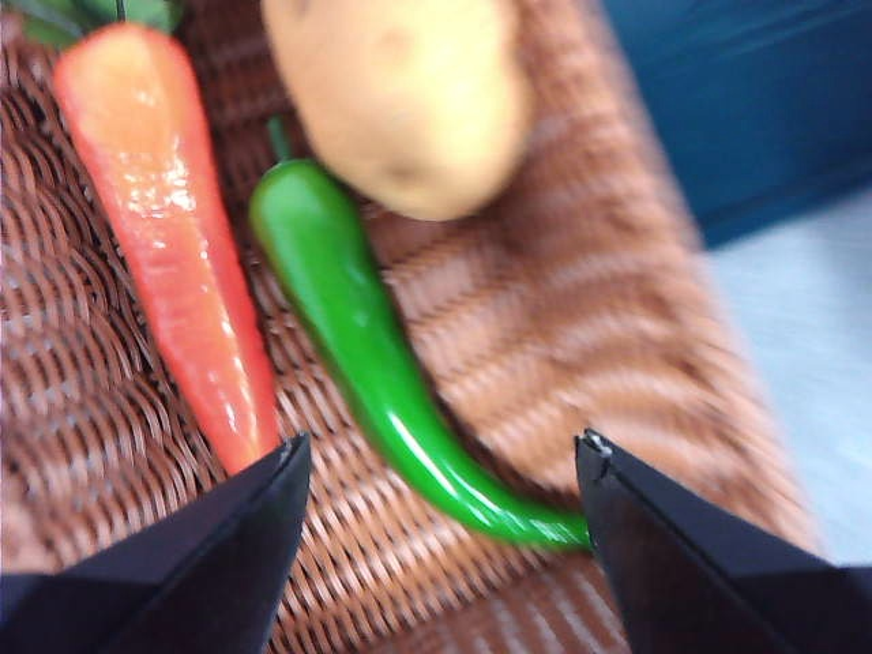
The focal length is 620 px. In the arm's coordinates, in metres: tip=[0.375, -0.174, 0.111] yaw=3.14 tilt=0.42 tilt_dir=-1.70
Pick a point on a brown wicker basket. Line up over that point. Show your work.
Brown wicker basket: pixel (559, 312)
Going straight down, the gripper lands at: (435, 425)
Offset right in the image ≈ 0.044 m
Offset up in the image ≈ 0.037 m
Image right, in the arm's axes = (cos(yaw), sin(yaw)) = (cos(3.14), sin(3.14)) = (-1.000, 0.002)
Image up, in the arm's axes = (-sin(yaw), cos(yaw)) = (-0.002, -1.000)
Move = offset right × image right + offset up × image up = 0.044 × (-1.000, 0.002) + 0.037 × (-0.002, -1.000) = (-0.044, -0.037) m
New position = tip + move = (0.375, -0.174) + (-0.044, -0.037) = (0.331, -0.211) m
Distance to move = √((-0.044)² + (-0.037)²) = 0.057 m
Lined up already (within 0.02 m)? 0.057 ≥ 0.02, so no
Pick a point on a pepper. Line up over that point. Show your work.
Pepper: pixel (307, 228)
Going straight down, the gripper lands at: (435, 425)
Offset right in the image ≈ -0.038 m
Offset up in the image ≈ 0.061 m
Image right, in the arm's axes = (cos(yaw), sin(yaw)) = (cos(3.14), sin(3.14)) = (-1.000, 0.002)
Image up, in the arm's axes = (-sin(yaw), cos(yaw)) = (-0.002, -1.000)
Move = offset right × image right + offset up × image up = -0.038 × (-1.000, 0.002) + 0.061 × (-0.002, -1.000) = (0.038, -0.061) m
New position = tip + move = (0.375, -0.174) + (0.038, -0.061) = (0.413, -0.235) m
Distance to move = √(0.038² + (-0.061)²) = 0.072 m
Lined up already (within 0.02 m)? 0.072 ≥ 0.02, so no
